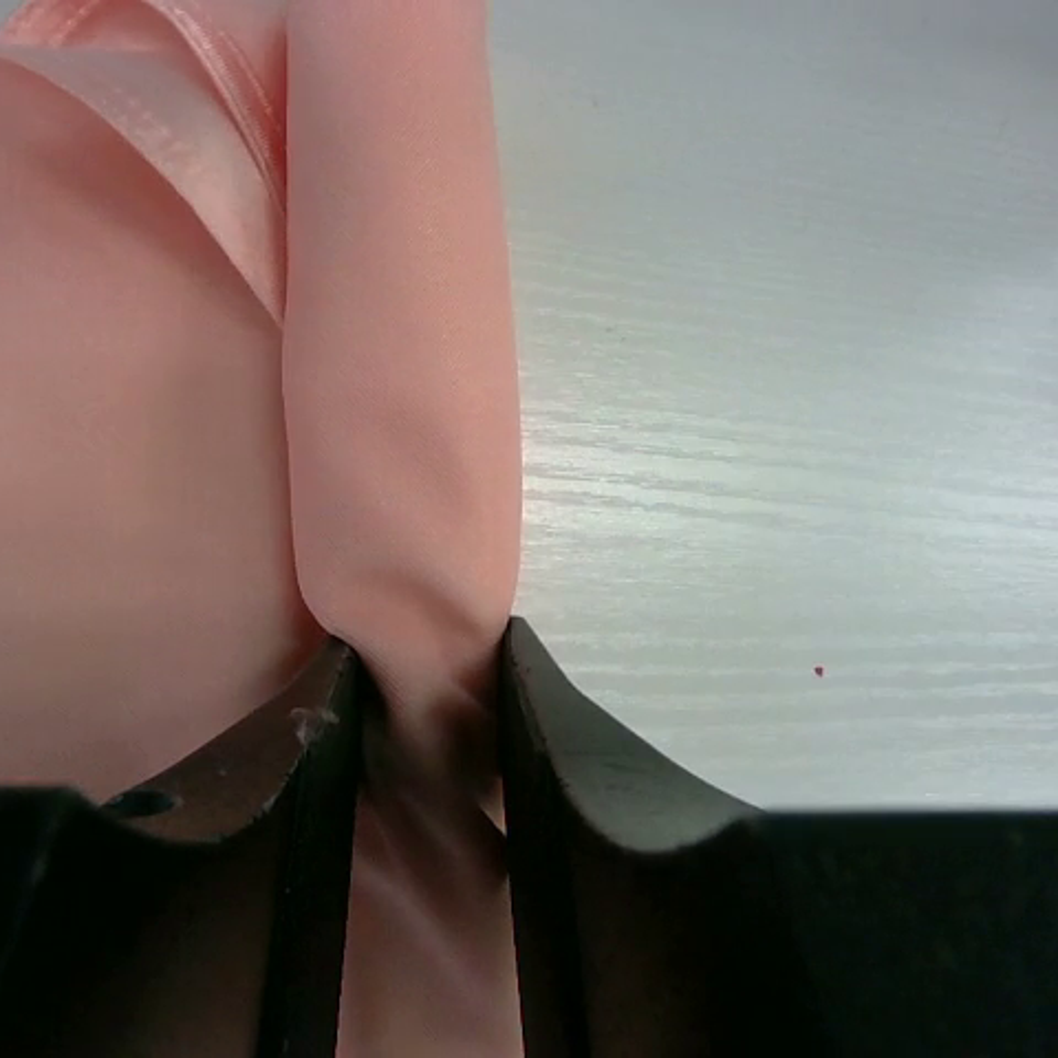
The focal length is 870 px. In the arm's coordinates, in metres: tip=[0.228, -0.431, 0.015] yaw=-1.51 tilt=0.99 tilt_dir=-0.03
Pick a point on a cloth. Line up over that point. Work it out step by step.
Cloth: at (117, 358)
Going straight down, the gripper lands at: (425, 640)
Gap right in the image: about -0.054 m
Gap up in the image: about 0.049 m
Image right, in the arm's axes = (cos(yaw), sin(yaw)) = (cos(-1.51), sin(-1.51)) = (0.061, -0.998)
Image up, in the arm's axes = (-sin(yaw), cos(yaw)) = (0.998, 0.061)
Move = gap right * image right + gap up * image up = -0.054 * (0.061, -0.998) + 0.049 * (0.998, 0.061) = (0.046, 0.057) m
Target = tip + move = (0.228, -0.431) + (0.046, 0.057) = (0.274, -0.374) m
Distance to move = sqrt(0.046^2 + 0.057^2) = 0.073 m
Lined up already (within 0.02 m)? 0.073 >= 0.02, so no
